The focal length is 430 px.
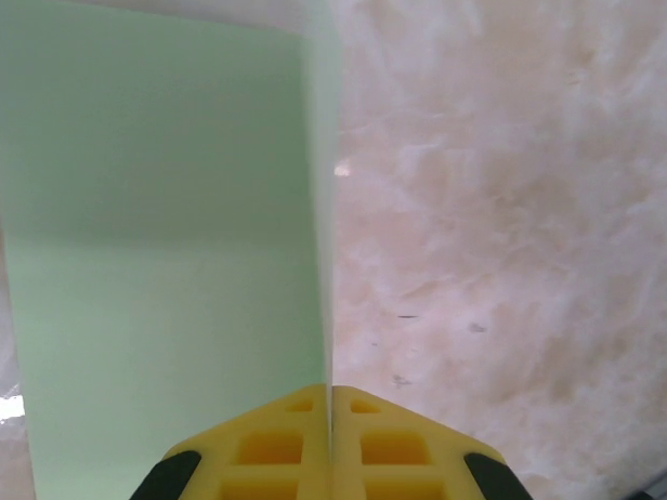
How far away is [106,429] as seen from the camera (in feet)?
0.46

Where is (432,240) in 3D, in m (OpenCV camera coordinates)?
(0.045, -0.004, 0.196)

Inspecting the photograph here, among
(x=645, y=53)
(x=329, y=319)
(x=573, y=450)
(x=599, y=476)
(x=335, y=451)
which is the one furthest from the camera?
(x=599, y=476)

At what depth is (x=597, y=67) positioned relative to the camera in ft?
0.74

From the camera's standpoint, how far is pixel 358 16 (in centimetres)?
15.2

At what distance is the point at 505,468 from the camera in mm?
61

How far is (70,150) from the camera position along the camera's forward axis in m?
0.12

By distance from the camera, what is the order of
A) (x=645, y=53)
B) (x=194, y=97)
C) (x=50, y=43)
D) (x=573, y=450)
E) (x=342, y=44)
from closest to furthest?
(x=50, y=43) → (x=194, y=97) → (x=342, y=44) → (x=645, y=53) → (x=573, y=450)

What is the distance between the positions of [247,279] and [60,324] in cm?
5.9

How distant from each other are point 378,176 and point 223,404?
0.352 feet

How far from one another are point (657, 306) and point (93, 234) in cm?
39.7

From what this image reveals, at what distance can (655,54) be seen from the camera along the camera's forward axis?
252 millimetres

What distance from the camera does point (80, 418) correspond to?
0.14m

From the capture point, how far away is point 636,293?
31.4 cm

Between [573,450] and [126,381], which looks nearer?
[126,381]

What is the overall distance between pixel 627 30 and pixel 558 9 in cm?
6.2

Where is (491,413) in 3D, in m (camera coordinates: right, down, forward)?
(0.095, 0.099, 0.256)

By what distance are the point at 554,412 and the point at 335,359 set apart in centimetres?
20.2

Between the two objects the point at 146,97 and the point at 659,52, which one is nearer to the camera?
the point at 146,97

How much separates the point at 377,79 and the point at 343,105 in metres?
0.02

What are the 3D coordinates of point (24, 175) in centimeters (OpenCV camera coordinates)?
(-8.4, -2.0, 11.4)

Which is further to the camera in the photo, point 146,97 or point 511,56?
point 511,56

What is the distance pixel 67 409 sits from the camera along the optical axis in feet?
0.44
